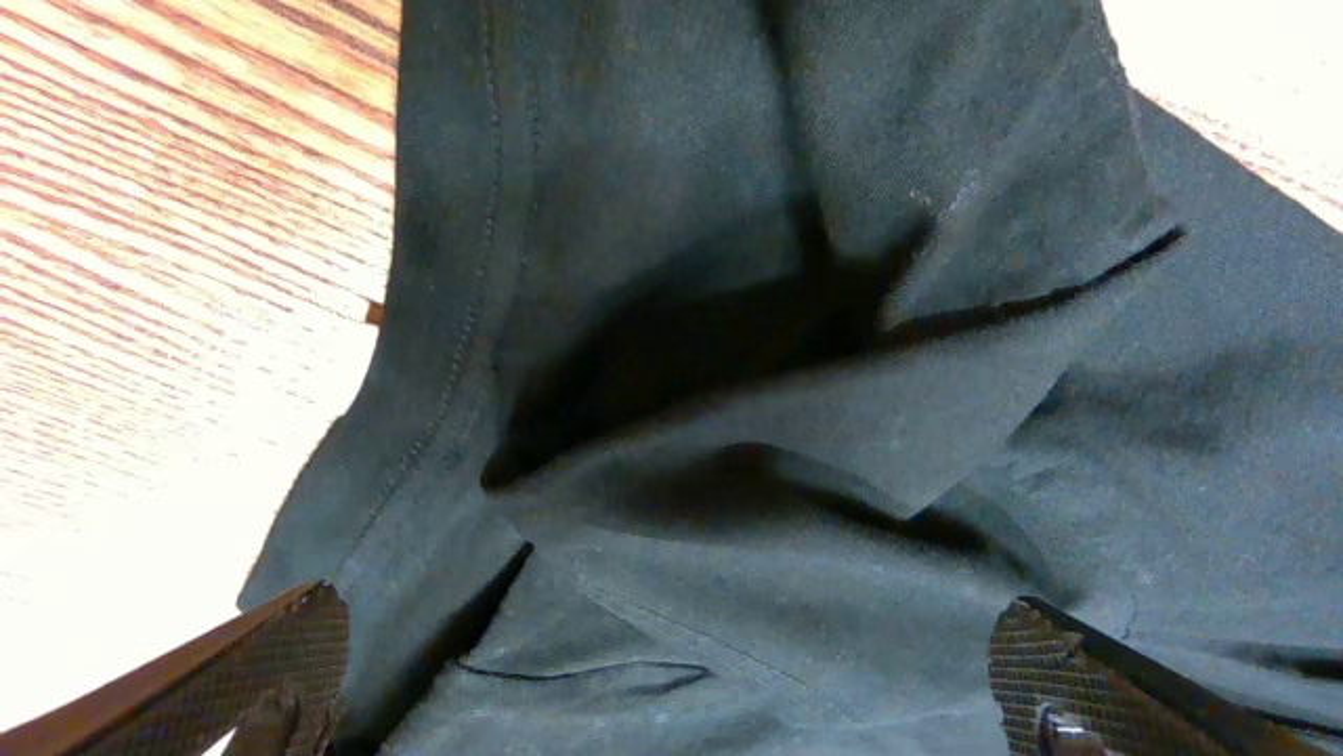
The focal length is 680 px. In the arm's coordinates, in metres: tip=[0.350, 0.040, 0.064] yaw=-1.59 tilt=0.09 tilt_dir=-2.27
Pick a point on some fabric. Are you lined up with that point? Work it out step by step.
Fabric: at (832, 379)
Going straight down, the gripper lands at: (651, 387)
Offset right in the image ≈ 0.039 m
Offset up in the image ≈ 0.005 m
Image right, in the arm's axes = (cos(yaw), sin(yaw)) = (cos(-1.59), sin(-1.59)) = (-0.019, -1.000)
Image up, in the arm's axes = (-sin(yaw), cos(yaw)) = (1.000, -0.019)
Move = offset right × image right + offset up × image up = 0.039 × (-0.019, -1.000) + 0.005 × (1.000, -0.019) = (0.004, -0.039) m
Goal = tip + move = (0.350, 0.040) + (0.004, -0.039) = (0.354, 0.001) m
Length of the move = √(0.004² + (-0.039)²) = 0.039 m
Lined up (within 0.02 m)? 0.039 ≥ 0.02, so no
